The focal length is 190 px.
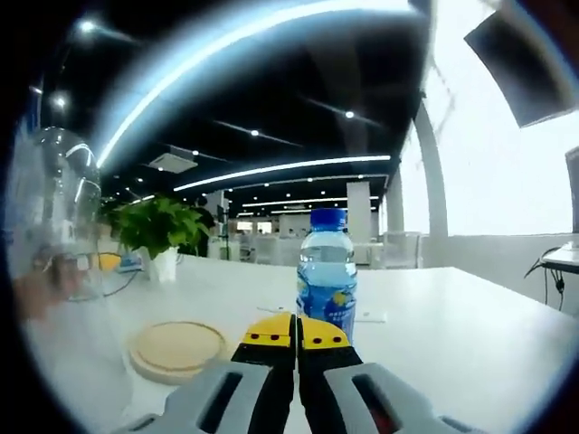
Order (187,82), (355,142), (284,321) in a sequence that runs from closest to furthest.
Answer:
(284,321), (187,82), (355,142)

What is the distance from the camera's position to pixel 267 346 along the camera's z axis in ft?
0.234

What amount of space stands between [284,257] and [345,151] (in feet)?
8.226

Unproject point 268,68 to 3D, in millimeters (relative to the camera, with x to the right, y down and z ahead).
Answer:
(-358, -1882, 1765)

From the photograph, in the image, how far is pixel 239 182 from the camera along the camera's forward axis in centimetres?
476.9

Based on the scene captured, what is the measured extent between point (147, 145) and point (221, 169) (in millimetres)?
1919

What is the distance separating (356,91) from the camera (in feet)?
7.056

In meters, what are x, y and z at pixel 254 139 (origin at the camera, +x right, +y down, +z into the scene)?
(-0.793, -1.529, 3.263)

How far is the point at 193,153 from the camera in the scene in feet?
11.046

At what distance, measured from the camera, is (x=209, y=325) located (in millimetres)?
304

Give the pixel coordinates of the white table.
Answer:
(470,334)

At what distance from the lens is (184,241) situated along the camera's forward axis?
0.540 meters

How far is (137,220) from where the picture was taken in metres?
0.441

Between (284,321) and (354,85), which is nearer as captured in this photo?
(284,321)

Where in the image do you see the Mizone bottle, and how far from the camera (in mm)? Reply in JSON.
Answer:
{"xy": [327, 276], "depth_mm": 185}

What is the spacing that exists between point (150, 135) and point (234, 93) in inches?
74.77

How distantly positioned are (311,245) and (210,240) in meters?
3.871

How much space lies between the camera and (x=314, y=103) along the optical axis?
2452 mm

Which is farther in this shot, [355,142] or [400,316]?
[355,142]
